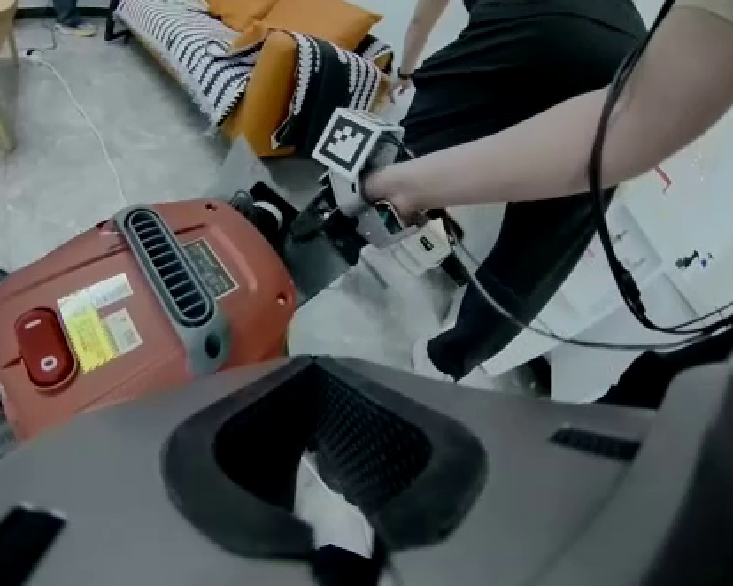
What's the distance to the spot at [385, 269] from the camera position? Somewhere near 109.3 centimeters.
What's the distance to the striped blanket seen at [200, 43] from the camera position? Somewhere near 54.5 centimeters.
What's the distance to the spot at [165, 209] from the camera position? Somewhere near 20.0 centimeters.
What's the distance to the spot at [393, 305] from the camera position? Somewhere near 101.5 centimeters.
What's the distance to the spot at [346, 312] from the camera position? Somewhere near 86.6 centimeters.
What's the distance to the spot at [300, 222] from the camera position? Somewhere near 34.5 centimeters.
